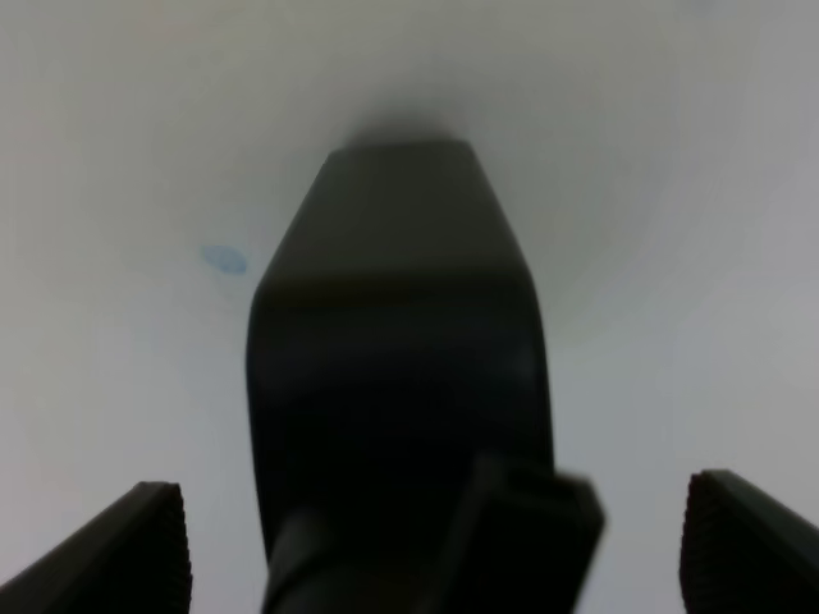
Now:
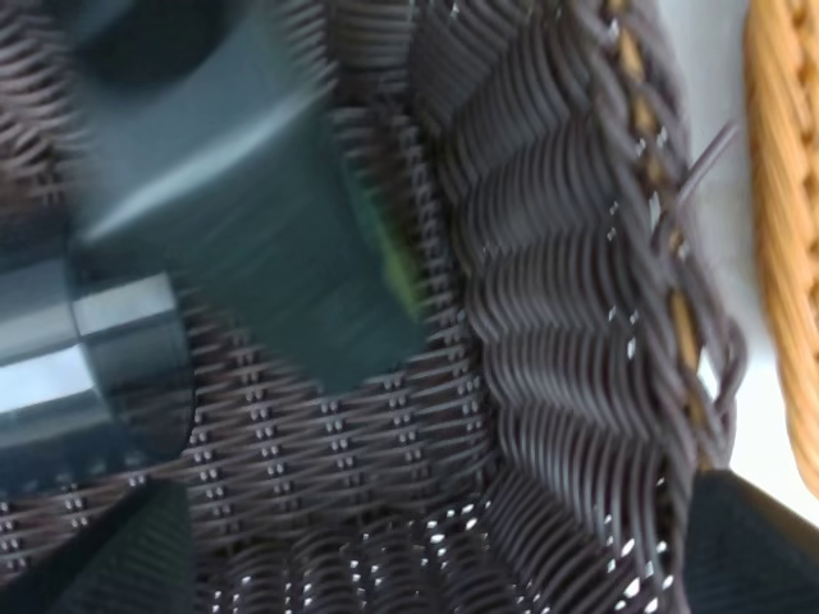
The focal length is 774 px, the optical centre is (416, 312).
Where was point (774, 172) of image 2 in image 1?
out of view
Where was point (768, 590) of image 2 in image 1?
on the gripper
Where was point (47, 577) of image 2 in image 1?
on the gripper
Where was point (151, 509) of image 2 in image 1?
on the gripper
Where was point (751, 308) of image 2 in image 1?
out of view
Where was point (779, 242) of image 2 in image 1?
out of view
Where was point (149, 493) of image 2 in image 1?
on the gripper
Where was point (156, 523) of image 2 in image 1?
on the gripper
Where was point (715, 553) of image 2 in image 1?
on the gripper
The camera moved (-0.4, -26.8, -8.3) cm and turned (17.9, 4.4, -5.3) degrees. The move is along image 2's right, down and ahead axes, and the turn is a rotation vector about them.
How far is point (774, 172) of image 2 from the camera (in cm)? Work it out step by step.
In image 1: out of view, so can't triangulate
Depth by eye ≈ 24.3 cm
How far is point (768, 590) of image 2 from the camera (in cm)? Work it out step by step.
In image 1: it moves with the camera, so can't triangulate
Depth by eye ≈ 9.7 cm
